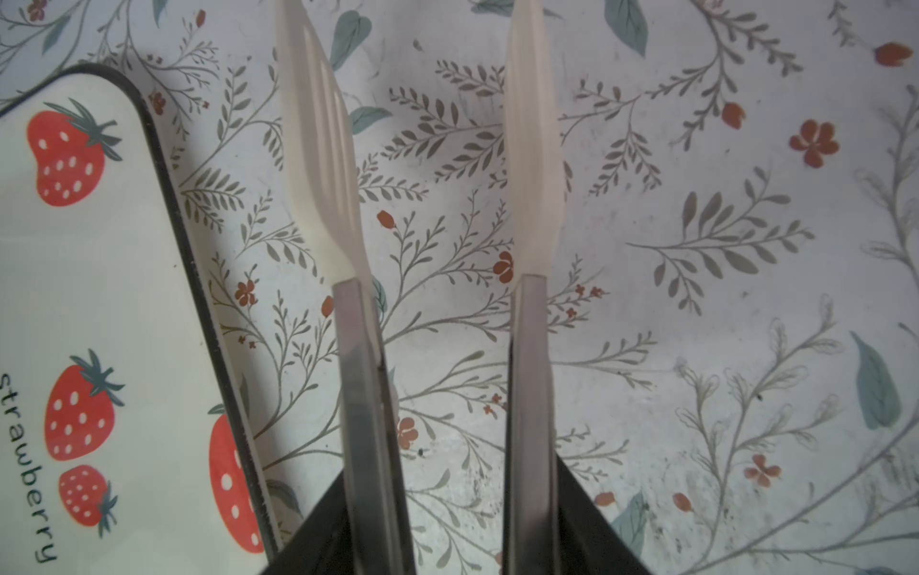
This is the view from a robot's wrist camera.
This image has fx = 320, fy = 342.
Along the gripper's pointing direction, how far is the fingertip plane from the strawberry-printed tray near (132, 484)?
[A] 7.8cm
[B] 5.1cm

B

Find the gripper displacement, left-right and up-down in the camera view, that aligns it with the strawberry-printed tray near (132, 484).
[A] 17.8cm left, then 8.7cm up
[B] 17.8cm left, then 8.7cm down
[C] 17.8cm right, then 8.7cm up
[D] 17.8cm right, then 8.7cm down

B

